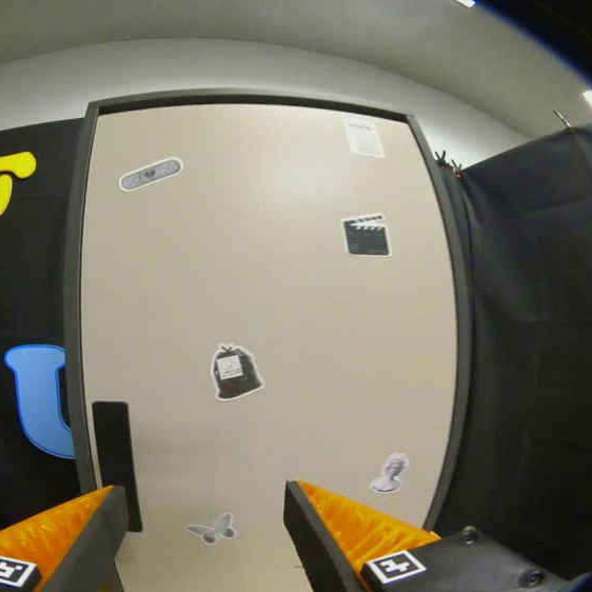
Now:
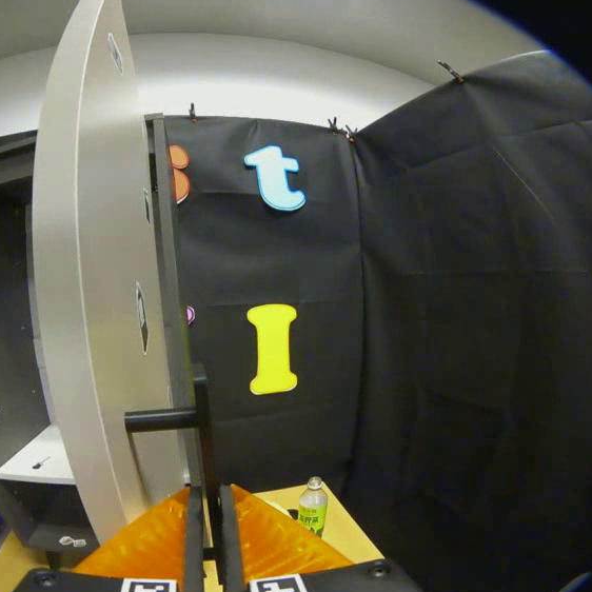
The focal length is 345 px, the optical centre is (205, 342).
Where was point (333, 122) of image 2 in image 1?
[441, 156]
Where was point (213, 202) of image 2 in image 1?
hidden
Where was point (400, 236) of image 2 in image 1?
[515, 280]
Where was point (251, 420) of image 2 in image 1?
hidden
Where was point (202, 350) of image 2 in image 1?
hidden
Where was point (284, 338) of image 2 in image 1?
hidden
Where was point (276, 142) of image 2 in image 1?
hidden
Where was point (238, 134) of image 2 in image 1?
hidden
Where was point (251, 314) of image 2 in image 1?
hidden
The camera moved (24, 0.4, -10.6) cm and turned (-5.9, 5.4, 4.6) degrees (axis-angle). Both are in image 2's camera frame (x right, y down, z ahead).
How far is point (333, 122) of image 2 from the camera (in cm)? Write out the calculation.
Same point in image 1: (441, 156)
Lens distortion: too large to triangulate
Estimated depth ≈ 89.7 cm
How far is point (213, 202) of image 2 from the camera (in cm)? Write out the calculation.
Same point in image 1: hidden, so can't triangulate
Estimated depth ≈ 89.5 cm
